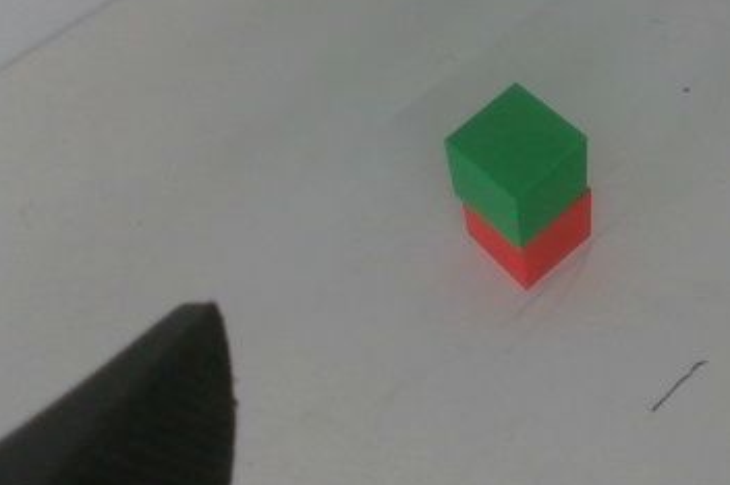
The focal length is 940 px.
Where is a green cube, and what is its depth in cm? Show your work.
Position in the image: (519, 146)
Opposite edges: (473, 118), (566, 211)
Size in the image = √((566 − 473)² + (211 − 118)²) = 132 px
Actual size ≈ 6.9 cm
Distance from the camera = focal length × actual size ÷ size in the image = 940 × 6.9 ÷ 132 = 49.1 cm
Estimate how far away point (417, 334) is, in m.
0.514
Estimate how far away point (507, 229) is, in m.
0.481
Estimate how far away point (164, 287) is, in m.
0.545
